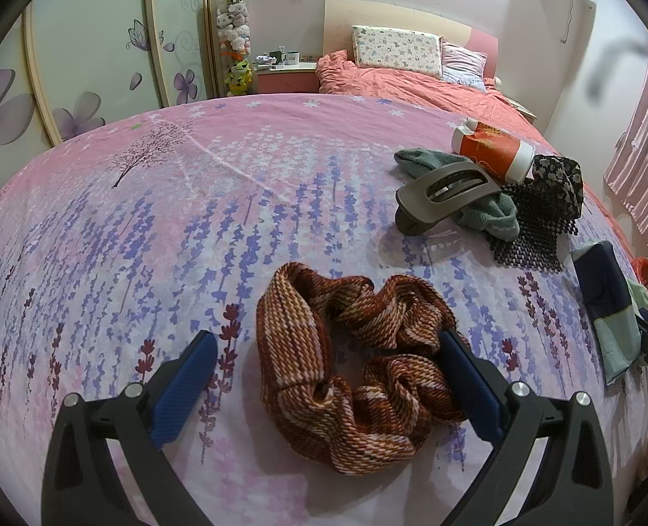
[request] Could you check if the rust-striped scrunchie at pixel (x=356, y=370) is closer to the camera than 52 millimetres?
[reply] No
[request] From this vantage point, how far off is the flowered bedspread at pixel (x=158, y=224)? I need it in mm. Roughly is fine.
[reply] 156 millimetres
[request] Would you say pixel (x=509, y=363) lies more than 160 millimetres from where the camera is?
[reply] No
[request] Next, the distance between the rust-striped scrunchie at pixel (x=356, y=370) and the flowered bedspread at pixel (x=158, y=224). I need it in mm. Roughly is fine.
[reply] 156 millimetres
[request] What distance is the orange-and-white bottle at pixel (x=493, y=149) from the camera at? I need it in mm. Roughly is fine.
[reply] 187 millimetres
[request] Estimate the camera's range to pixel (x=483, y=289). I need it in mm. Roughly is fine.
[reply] 135 millimetres
